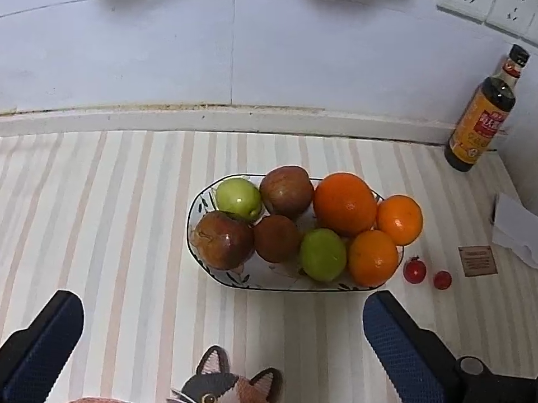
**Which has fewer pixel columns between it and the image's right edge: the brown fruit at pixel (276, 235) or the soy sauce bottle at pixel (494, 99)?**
the soy sauce bottle

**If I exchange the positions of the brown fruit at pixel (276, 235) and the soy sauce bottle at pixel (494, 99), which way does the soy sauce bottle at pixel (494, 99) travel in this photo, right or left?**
left

